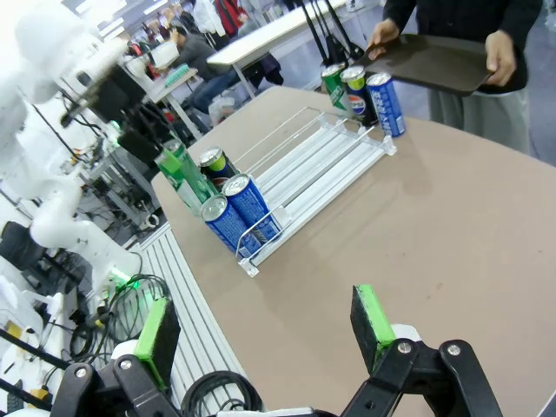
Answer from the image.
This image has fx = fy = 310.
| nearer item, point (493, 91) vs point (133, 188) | Point (493, 91) |
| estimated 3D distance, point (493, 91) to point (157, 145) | 88.8 centimetres |
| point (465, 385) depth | 7.4 centimetres |
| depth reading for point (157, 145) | 42.2 centimetres |
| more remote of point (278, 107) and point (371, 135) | Point (278, 107) |
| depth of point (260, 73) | 283.4 centimetres |
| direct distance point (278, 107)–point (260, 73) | 211.9 centimetres |
